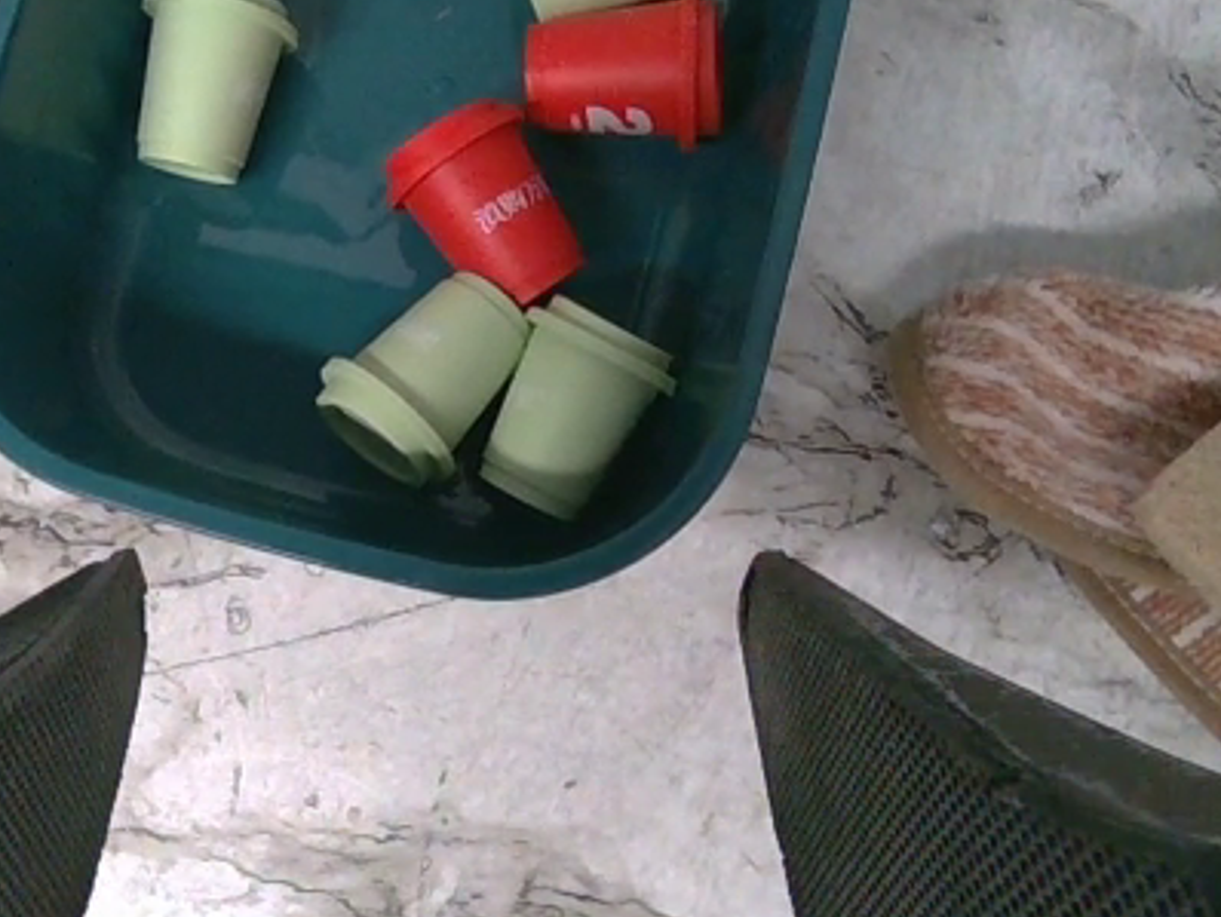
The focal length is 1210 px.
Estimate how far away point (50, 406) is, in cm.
25.7
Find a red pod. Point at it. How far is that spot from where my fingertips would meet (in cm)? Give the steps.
Where the fingertips would meet: at (414, 594), depth ≈ 14.9 cm
Red pod: at (470, 182), depth ≈ 26.4 cm
Forward = object depth - fingertip depth = 26.4 - 14.9 = 11.5 cm
Right of the fingertips ≈ 0.8 cm
Down from the fingertips ≈ -7.6 cm
Total distance = sqrt(forward^2 + right^2 + down^2) = sqrt(11.5^2 + 0.8^2 + (-7.6)^2) = 13.8 cm
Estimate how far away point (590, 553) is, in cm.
21.8
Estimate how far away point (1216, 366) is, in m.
0.249
